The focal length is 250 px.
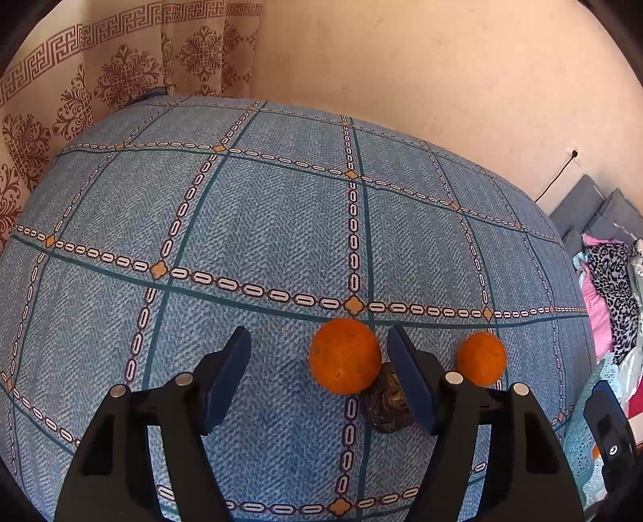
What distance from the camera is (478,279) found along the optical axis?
191mm

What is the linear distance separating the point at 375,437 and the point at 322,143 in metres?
0.267

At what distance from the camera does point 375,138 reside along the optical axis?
0.288 m

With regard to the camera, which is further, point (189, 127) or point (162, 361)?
point (189, 127)

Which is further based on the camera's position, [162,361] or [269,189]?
[269,189]

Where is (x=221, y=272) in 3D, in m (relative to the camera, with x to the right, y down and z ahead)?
(-0.059, 0.005, 0.142)

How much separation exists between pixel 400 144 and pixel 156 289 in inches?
12.82

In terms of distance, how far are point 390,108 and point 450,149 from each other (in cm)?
31.8

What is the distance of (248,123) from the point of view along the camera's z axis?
0.790ft

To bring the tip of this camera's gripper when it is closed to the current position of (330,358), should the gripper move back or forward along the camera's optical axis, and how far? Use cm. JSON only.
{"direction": "back", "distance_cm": 2.3}

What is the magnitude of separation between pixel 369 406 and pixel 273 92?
3.355 feet

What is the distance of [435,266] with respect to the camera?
0.187 meters

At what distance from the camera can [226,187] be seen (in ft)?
0.576

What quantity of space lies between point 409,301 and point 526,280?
0.581ft

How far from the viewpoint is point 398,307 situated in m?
0.160

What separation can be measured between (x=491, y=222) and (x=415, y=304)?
18.8 cm

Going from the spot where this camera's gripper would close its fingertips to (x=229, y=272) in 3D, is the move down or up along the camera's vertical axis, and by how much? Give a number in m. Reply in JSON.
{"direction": "up", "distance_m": 0.030}

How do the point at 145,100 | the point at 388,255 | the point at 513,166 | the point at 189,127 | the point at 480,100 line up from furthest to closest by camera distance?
the point at 513,166
the point at 480,100
the point at 145,100
the point at 189,127
the point at 388,255

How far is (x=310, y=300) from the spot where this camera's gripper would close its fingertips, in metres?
0.024

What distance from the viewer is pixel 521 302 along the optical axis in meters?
0.191

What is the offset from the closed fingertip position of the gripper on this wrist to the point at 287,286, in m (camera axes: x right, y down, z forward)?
(-0.019, -0.021, 0.020)

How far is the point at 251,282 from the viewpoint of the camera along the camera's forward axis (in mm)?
146

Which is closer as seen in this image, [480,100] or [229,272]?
[229,272]

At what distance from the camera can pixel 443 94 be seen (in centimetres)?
68.3

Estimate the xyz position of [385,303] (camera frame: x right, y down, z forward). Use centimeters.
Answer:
(4.5, 2.6, 16.0)

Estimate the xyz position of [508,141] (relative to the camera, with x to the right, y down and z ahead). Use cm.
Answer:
(83.8, -54.6, 74.9)

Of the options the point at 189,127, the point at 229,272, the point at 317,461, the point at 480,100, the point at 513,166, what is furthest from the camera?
the point at 513,166
